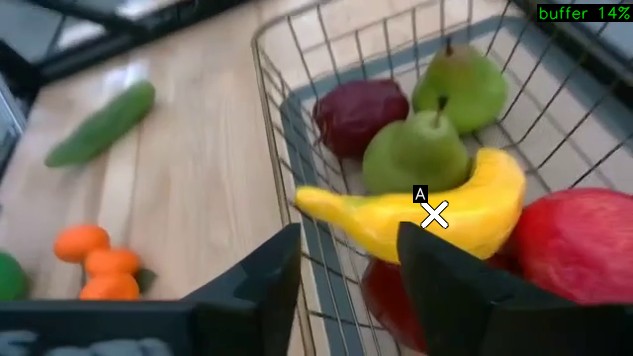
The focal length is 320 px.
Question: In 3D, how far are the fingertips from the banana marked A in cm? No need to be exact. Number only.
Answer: 5

